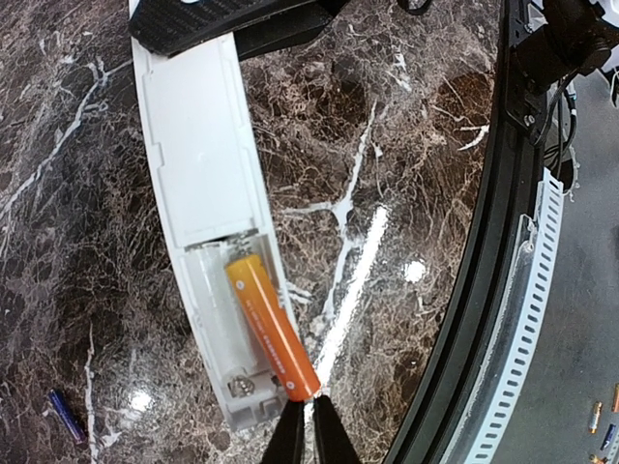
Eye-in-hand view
i need the depth for the surface at column 105, row 438
In inches, please. No need to be exact. -> 7
How far off is the surface at column 432, row 333 from the surface at column 134, row 317? In inches, please. No need to be exact. -> 9
What's the z-distance of the surface at column 134, row 317 from the camera? In inches, please. No need to be exact. -> 8
Compare the depth of the surface at column 62, row 38 and the surface at column 520, row 130; which is closer to the camera? -> surface at column 62, row 38
Let me know how far beyond the surface at column 158, row 249 the surface at column 480, row 14 sits along the viewing direction. In inches, please. No need to be exact. -> 4
Looking at this photo, what's the depth of the surface at column 432, row 333? In inches, please. No need to be exact. -> 9
How far does the surface at column 480, row 14 sit from the surface at column 520, row 130? In inches, please. No need to be exact. -> 7
